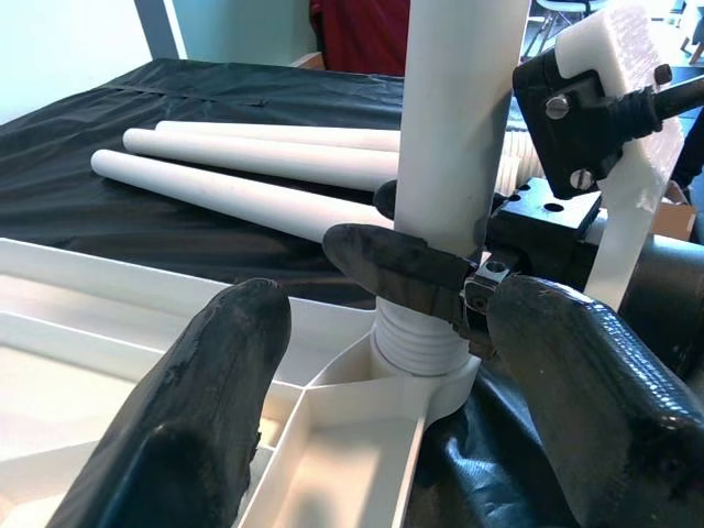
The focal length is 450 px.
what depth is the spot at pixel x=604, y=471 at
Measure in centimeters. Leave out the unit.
6.3
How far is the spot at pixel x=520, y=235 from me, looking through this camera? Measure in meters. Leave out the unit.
0.155
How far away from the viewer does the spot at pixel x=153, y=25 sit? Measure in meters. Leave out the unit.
0.815
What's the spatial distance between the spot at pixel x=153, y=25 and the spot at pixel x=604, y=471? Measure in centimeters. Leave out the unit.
97.9
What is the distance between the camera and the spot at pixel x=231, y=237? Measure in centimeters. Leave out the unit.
35.8
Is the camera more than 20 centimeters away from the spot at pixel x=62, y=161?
yes
